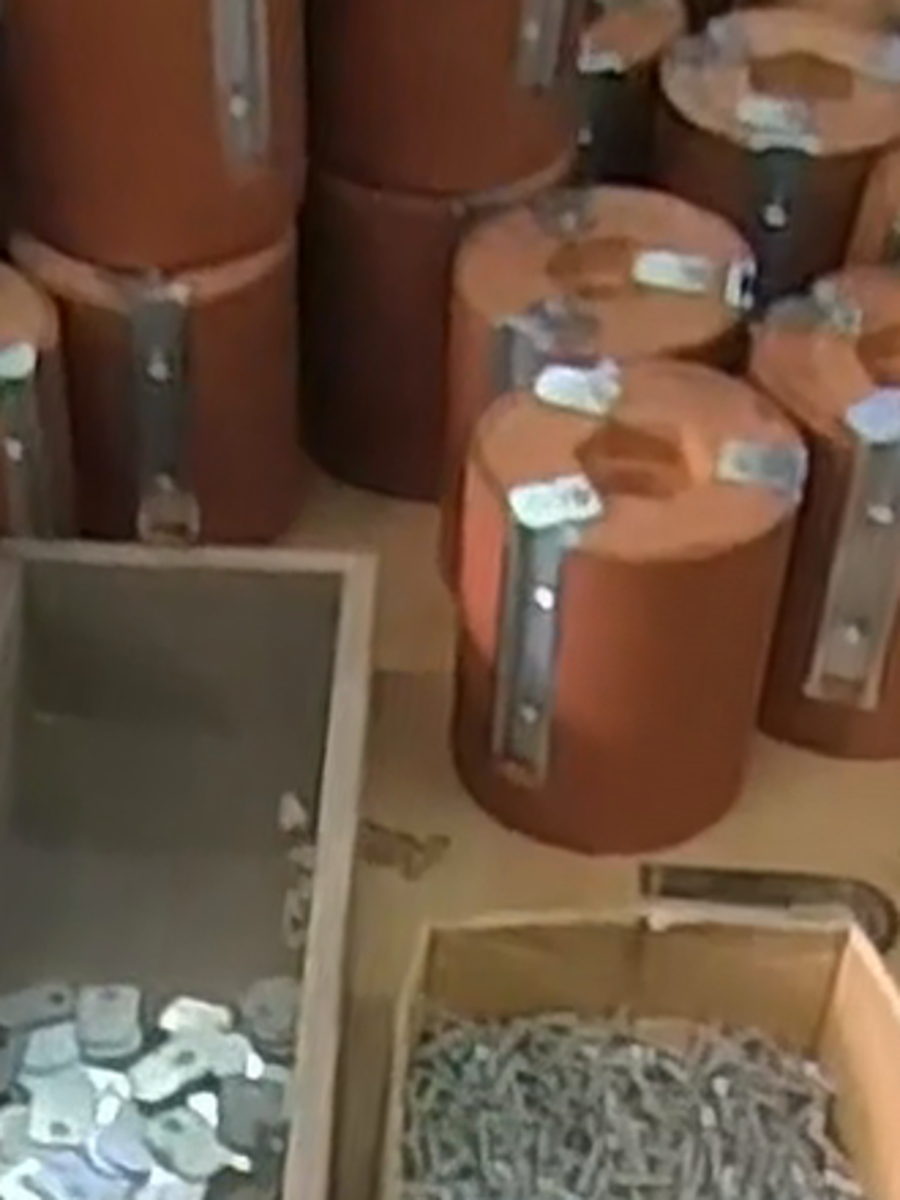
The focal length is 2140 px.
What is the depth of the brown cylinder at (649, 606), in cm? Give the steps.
Edge pixels: (627, 362), (627, 856)
Physical size ≈ 12.5 cm
Size in pixels = 856 - 362 = 494 px
Depth = focal length * physical size / size in pixels = 2140 * 12.5 / 494 = 54.1 cm
